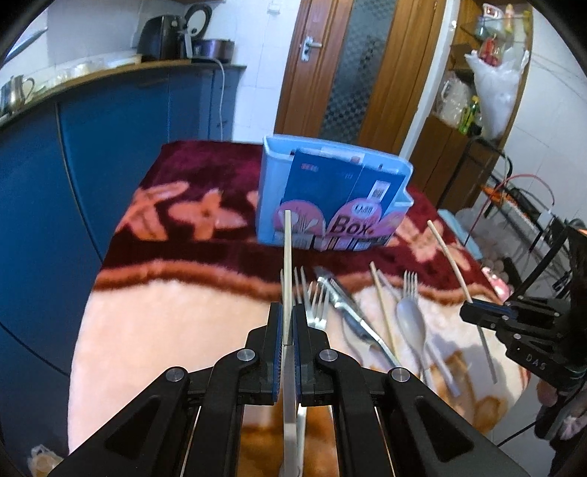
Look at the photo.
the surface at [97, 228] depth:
49.5cm
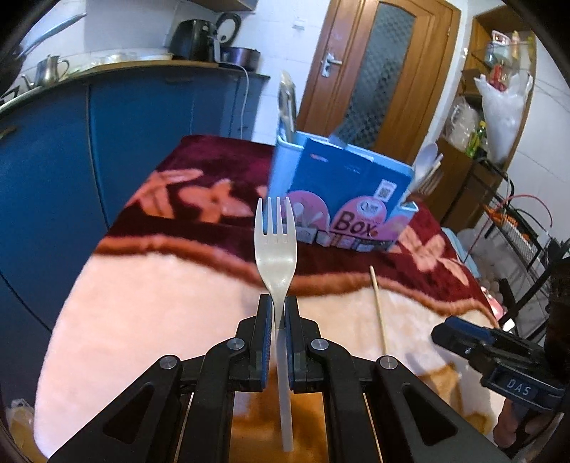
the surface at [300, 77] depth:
114.3cm
